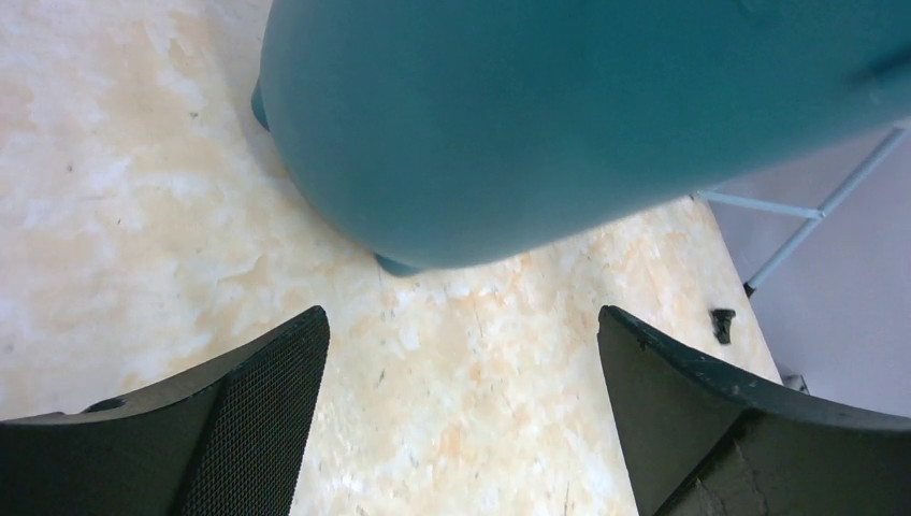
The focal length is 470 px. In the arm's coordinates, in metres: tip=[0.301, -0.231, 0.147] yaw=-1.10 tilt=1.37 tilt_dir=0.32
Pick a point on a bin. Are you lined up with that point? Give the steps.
Bin: at (462, 151)
Spot straight below the gripper: (310, 381)
Error right in the picture ~ -0.002 m
Error up in the picture ~ 0.064 m
Picture right, in the arm's axes = (cos(yaw), sin(yaw)) = (cos(-1.10), sin(-1.10)) = (0.454, -0.891)
Picture up, in the arm's axes = (-sin(yaw), cos(yaw)) = (0.891, 0.454)
Move = error right * picture right + error up * picture up = -0.002 * (0.454, -0.891) + 0.064 * (0.891, 0.454) = (0.056, 0.031) m
Goal = tip + move = (0.301, -0.231) + (0.056, 0.031) = (0.357, -0.200) m
Length of the move = sqrt(0.056**2 + 0.031**2) = 0.064 m
Lined up (within 0.02 m)? 0.064 >= 0.02, so no
